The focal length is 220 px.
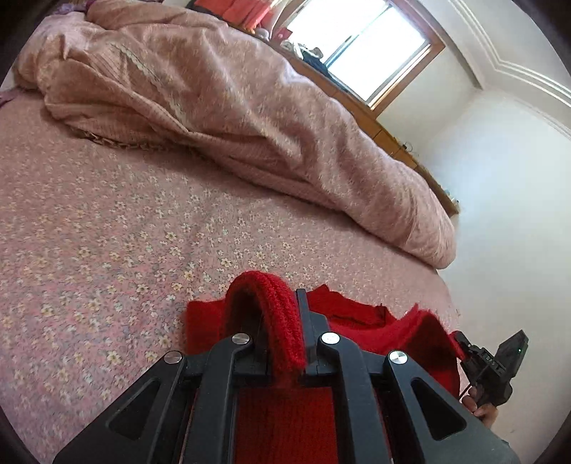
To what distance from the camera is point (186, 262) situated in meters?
0.200

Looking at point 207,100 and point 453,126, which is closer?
point 207,100

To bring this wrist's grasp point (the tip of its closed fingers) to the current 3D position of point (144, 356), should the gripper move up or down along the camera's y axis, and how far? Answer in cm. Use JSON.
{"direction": "down", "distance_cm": 5.3}

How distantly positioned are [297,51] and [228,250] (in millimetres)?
2111

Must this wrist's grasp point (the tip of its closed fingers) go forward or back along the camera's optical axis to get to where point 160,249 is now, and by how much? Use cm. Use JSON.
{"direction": "forward", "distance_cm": 6.0}

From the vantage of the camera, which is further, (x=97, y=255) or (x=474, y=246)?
(x=474, y=246)

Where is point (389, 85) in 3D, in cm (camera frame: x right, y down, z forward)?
(120.4, -179.6, 187.2)

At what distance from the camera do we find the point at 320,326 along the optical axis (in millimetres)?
87

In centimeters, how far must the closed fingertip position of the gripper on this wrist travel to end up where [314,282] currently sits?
17.0

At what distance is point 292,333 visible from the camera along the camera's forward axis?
79 millimetres

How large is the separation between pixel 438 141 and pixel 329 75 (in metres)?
1.566

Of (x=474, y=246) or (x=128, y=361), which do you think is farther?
(x=474, y=246)

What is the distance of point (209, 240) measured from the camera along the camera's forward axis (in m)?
0.233

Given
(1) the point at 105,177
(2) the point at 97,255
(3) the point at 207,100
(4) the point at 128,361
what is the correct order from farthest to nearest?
(3) the point at 207,100 > (1) the point at 105,177 > (2) the point at 97,255 > (4) the point at 128,361

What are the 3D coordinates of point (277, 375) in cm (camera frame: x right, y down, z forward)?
(-0.3, 4.8, 6.7)

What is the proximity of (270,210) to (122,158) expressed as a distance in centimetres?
23.0

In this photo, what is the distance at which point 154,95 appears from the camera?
20.2 cm

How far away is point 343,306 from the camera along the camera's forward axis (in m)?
0.290

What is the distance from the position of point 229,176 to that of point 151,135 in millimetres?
139

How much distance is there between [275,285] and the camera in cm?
9.9

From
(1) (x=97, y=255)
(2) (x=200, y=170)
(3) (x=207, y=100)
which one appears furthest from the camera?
(2) (x=200, y=170)

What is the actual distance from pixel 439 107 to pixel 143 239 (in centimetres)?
313.5

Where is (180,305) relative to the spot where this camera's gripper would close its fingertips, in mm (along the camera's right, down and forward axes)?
(-92, 23, 40)

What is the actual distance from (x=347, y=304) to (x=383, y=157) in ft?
0.953

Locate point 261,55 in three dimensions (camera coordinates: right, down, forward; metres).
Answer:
(-0.042, -0.317, 0.278)

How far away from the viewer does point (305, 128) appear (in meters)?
0.285

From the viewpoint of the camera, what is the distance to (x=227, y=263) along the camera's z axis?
9.08 inches
